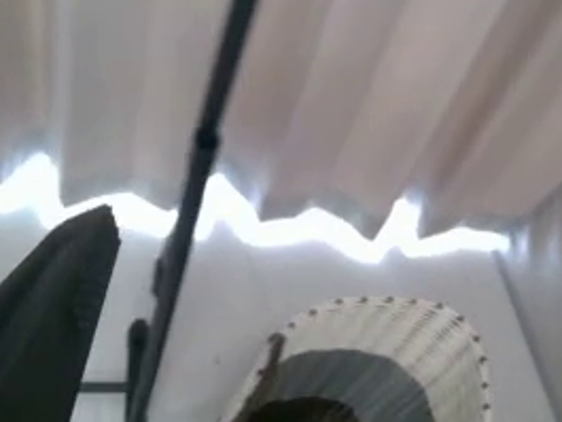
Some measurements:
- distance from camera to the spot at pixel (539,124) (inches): 52
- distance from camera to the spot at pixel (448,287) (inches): 61
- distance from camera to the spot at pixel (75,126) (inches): 49
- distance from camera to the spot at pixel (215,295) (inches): 54
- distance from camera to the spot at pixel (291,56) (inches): 46
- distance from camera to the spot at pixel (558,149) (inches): 54
